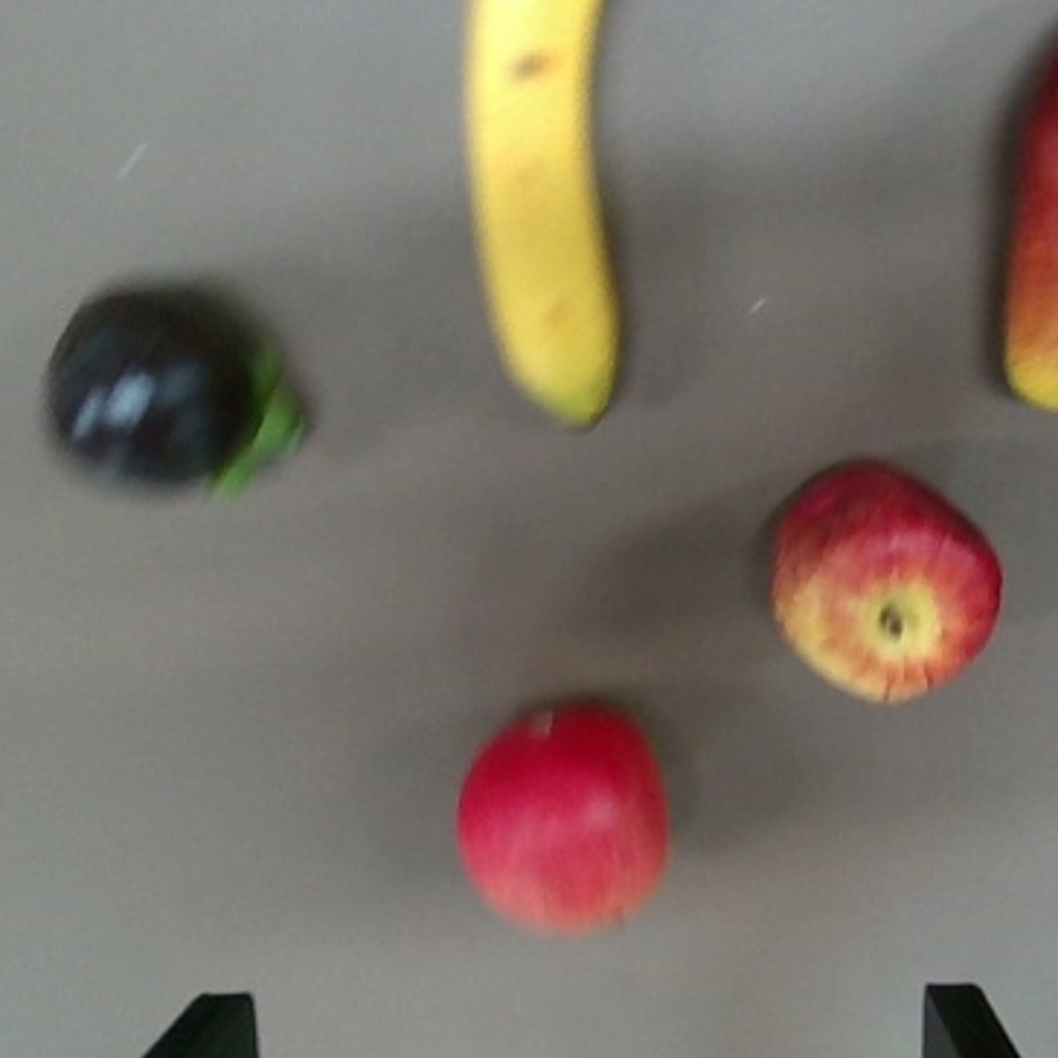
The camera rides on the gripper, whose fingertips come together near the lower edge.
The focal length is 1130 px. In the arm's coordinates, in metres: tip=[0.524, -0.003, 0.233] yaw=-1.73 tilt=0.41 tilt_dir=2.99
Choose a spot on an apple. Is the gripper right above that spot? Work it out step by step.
Apple: at (887, 585)
Where the gripper would land: (631, 425)
Gap right in the picture ≈ 0.078 m
Gap up in the picture ≈ -0.031 m
Picture right, in the arm's axes = (cos(yaw), sin(yaw)) = (cos(-1.73), sin(-1.73)) = (-0.159, -0.987)
Picture up, in the arm's axes = (-sin(yaw), cos(yaw)) = (0.987, -0.159)
Move = gap right * picture right + gap up * picture up = 0.078 * (-0.159, -0.987) + (-0.031) * (0.987, -0.159) = (-0.043, -0.072) m
New position = tip + move = (0.524, -0.003) + (-0.043, -0.072) = (0.481, -0.075) m
Distance to move = sqrt((-0.043)^2 + (-0.072)^2) = 0.084 m
Lined up (within 0.02 m)? 0.084 >= 0.02, so no
